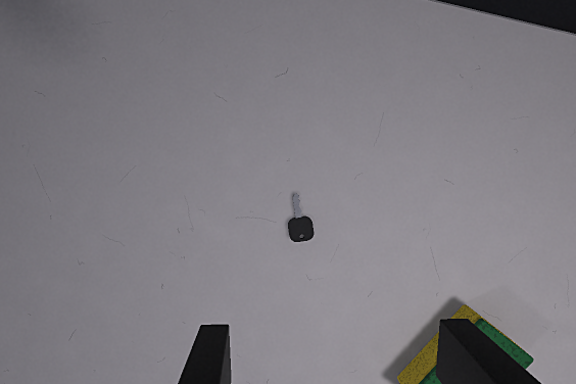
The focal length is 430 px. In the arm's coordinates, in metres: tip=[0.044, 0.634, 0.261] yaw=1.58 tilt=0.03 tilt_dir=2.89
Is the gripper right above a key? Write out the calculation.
Key: at (299, 224)
Where the gripper would land: (286, 211)
Error right in the picture ≈ 0.011 m
Error up in the picture ≈ -0.011 m
Picture right, in the arm's axes = (cos(yaw), sin(yaw)) = (cos(1.58), sin(1.58)) = (-0.009, 1.000)
Picture up, in the arm's axes = (-sin(yaw), cos(yaw)) = (-1.000, -0.009)
Move = error right × picture right + error up × picture up = 0.011 × (-0.009, 1.000) + (-0.011) × (-1.000, -0.009) = (0.011, 0.011) m
New position = tip + move = (0.044, 0.634) + (0.011, 0.011) = (0.055, 0.645) m
Distance to move = √(0.011² + 0.011²) = 0.016 m
Lined up (within 0.02 m)? 0.016 < 0.02, so yes
